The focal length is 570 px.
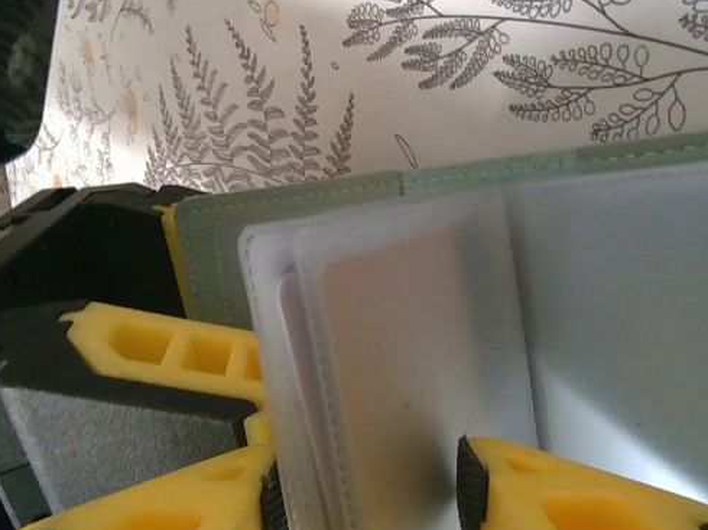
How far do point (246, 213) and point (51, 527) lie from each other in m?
0.08

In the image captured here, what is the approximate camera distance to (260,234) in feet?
0.23

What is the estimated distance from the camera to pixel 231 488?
7.4 cm

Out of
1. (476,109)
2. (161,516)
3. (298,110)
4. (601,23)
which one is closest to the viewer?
(161,516)

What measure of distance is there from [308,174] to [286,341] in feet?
0.34

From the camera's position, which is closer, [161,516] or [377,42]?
[161,516]

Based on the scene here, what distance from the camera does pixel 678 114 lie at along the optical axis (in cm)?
9.0

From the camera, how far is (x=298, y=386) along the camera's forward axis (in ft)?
0.24

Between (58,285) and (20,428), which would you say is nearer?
(20,428)

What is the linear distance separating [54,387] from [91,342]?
1.2cm

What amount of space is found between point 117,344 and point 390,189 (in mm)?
63

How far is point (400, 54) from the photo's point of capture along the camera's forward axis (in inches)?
5.22

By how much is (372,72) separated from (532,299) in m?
0.07

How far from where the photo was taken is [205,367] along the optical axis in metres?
0.10

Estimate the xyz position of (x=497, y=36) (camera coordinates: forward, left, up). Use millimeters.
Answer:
(112, -29, 46)

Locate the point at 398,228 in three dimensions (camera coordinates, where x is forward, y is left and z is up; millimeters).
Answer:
(85, -7, 6)

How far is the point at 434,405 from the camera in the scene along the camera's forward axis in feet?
0.30

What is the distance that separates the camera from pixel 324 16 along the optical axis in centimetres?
15.0

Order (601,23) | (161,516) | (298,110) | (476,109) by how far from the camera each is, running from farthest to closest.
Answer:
(298,110) → (476,109) → (601,23) → (161,516)

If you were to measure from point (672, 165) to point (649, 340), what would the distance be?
0.095 feet

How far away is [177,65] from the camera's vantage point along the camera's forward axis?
0.22 m

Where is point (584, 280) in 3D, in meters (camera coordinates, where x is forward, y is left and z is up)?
(0.098, -0.040, -0.003)

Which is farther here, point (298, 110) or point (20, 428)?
point (298, 110)
